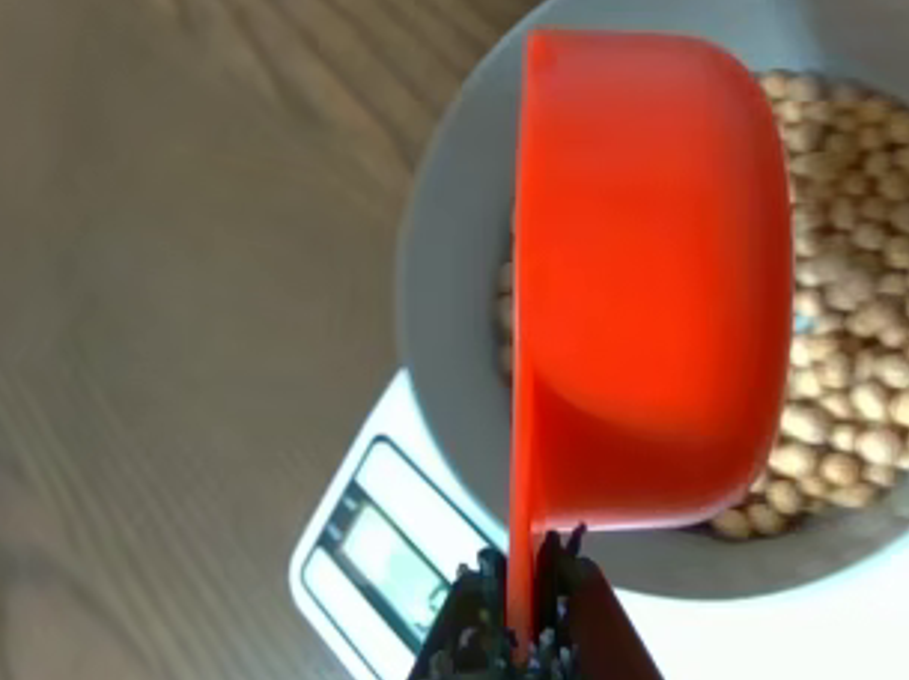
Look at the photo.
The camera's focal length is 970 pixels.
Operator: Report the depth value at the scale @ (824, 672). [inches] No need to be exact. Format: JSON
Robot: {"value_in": 8}
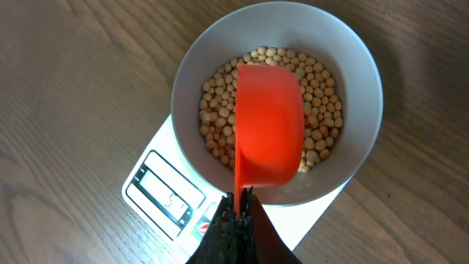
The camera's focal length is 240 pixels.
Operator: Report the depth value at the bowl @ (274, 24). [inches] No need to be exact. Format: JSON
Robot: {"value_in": 6}
